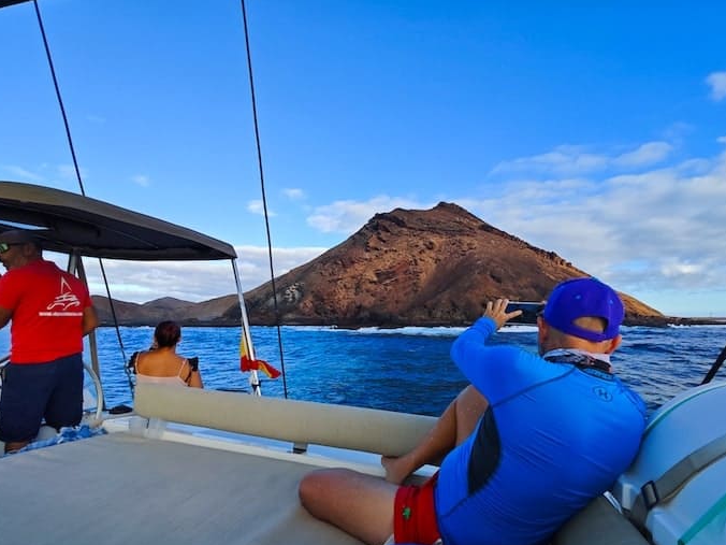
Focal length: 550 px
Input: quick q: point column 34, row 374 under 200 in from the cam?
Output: yes
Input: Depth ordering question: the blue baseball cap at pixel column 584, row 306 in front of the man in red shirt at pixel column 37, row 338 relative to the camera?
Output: yes
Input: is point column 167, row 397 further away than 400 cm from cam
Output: no
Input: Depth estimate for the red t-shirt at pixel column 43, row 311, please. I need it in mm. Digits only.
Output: 2720
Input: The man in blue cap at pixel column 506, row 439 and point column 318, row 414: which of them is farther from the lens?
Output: point column 318, row 414
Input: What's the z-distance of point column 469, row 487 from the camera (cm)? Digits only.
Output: 148.9
